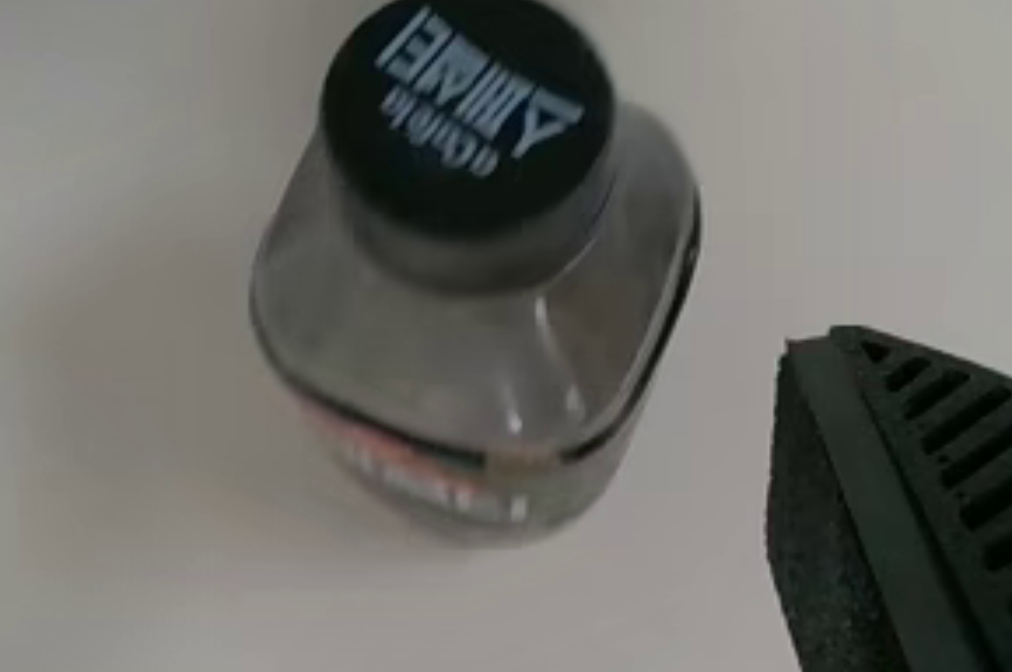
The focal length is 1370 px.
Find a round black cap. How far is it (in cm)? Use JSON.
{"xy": [470, 103], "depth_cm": 17.3}
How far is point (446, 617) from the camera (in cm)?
30.9
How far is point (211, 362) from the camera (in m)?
0.332
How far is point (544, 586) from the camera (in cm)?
31.1
